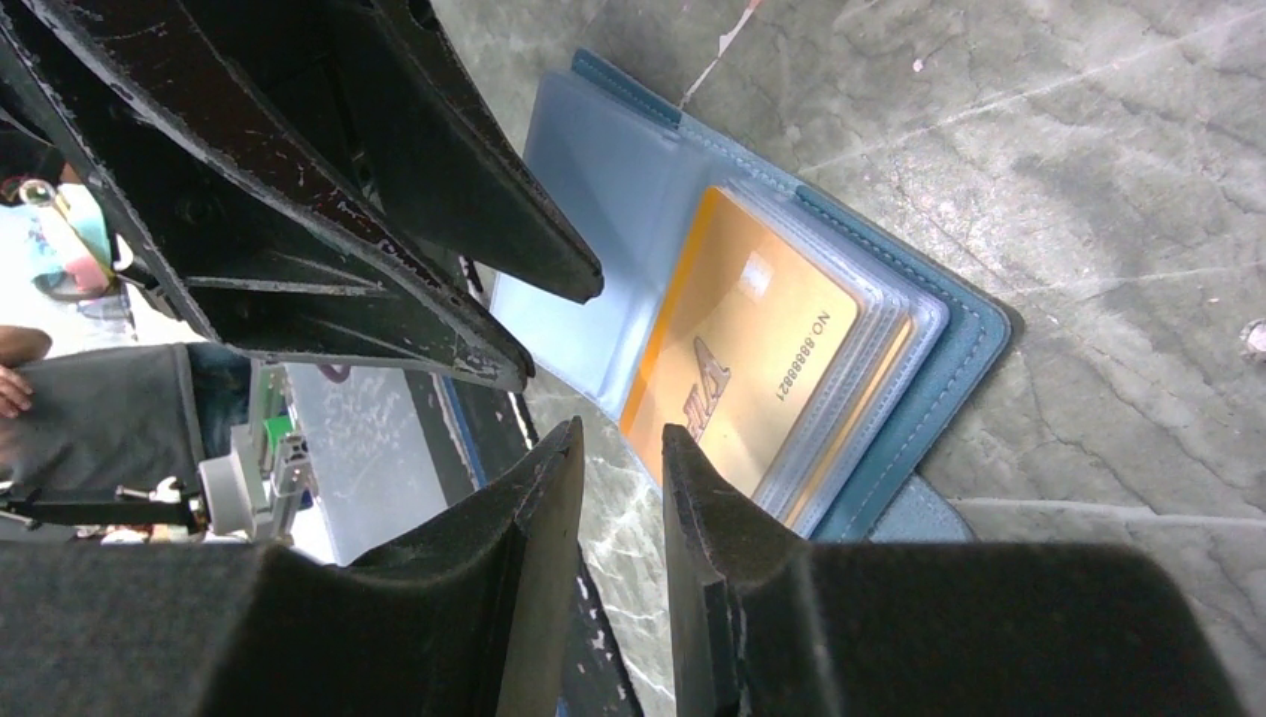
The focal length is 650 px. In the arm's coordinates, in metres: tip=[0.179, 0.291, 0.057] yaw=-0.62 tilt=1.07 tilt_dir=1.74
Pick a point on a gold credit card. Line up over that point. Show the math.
Gold credit card: at (757, 317)
Going straight down, the gripper lands at: (722, 411)
Gap right in the image ≈ 0.011 m
Gap up in the image ≈ 0.026 m
Image right, in the arm's axes = (cos(yaw), sin(yaw)) = (cos(-0.62), sin(-0.62)) = (0.814, -0.581)
Image up, in the arm's axes = (-sin(yaw), cos(yaw)) = (0.581, 0.814)
Move = gap right × image right + gap up × image up = 0.011 × (0.814, -0.581) + 0.026 × (0.581, 0.814) = (0.024, 0.015) m
Goal = tip + move = (0.179, 0.291) + (0.024, 0.015) = (0.203, 0.306) m
Distance to move = √(0.024² + 0.015²) = 0.028 m
Lined up before moving (within 0.02 m)? 0.028 ≥ 0.02, so no
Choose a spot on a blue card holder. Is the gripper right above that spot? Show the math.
Blue card holder: at (626, 157)
Going straight down, the gripper lands at: (722, 411)
Gap right in the image ≈ -0.041 m
Gap up in the image ≈ 0.066 m
Image right, in the arm's axes = (cos(yaw), sin(yaw)) = (cos(-0.62), sin(-0.62)) = (0.814, -0.581)
Image up, in the arm's axes = (-sin(yaw), cos(yaw)) = (0.581, 0.814)
Move = gap right × image right + gap up × image up = -0.041 × (0.814, -0.581) + 0.066 × (0.581, 0.814) = (0.005, 0.078) m
Goal = tip + move = (0.179, 0.291) + (0.005, 0.078) = (0.184, 0.369) m
Distance to move = √(0.005² + 0.078²) = 0.078 m
Lined up (within 0.02 m)? 0.078 ≥ 0.02, so no
